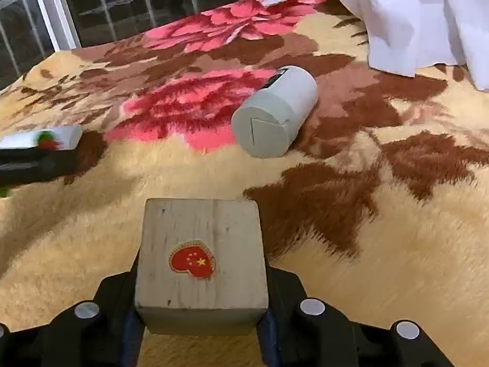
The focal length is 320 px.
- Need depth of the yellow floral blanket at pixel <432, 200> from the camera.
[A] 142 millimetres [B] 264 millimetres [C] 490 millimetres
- [A]
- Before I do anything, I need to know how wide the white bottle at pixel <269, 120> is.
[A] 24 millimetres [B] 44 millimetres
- [B]
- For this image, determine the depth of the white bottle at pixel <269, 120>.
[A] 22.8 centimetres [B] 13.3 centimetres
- [A]
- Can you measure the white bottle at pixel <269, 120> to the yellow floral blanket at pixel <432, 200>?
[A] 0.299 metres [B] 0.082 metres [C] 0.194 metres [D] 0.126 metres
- [D]
